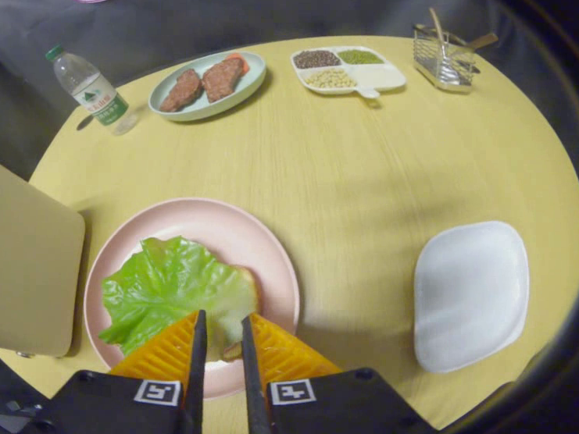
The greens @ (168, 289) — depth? 17.9 cm
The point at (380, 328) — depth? 18.6 cm
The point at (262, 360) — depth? 9.4 cm
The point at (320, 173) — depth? 26.5 cm
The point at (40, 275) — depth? 16.3 cm
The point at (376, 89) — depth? 30.0 cm
